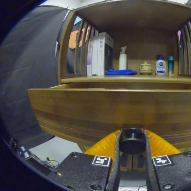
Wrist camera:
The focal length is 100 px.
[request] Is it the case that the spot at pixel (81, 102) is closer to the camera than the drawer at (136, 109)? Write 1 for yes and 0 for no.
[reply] 0
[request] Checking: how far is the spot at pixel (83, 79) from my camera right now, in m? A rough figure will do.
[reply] 0.30 metres
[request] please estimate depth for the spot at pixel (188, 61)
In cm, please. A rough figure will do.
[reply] 27 centimetres
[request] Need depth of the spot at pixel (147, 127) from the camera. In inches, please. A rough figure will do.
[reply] 5 inches
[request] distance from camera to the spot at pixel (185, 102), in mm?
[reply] 93 millimetres
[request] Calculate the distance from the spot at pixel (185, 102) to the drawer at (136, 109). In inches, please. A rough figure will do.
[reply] 3 inches
